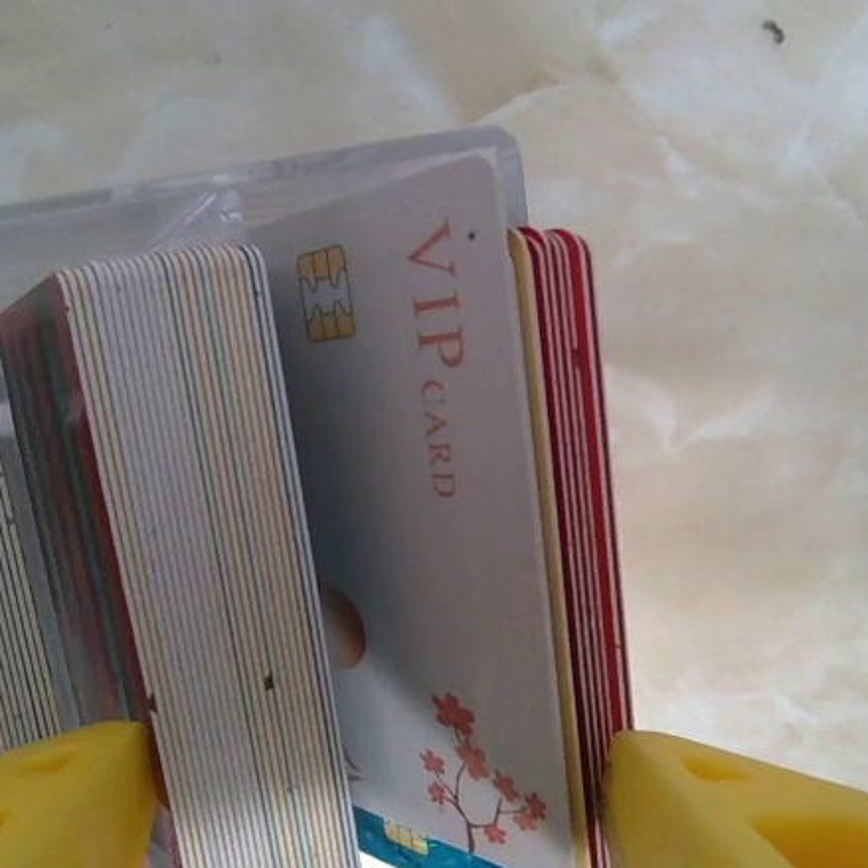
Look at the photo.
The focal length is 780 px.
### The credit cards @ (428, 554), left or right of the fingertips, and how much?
0.6 cm right

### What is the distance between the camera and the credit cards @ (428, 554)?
9.6 cm

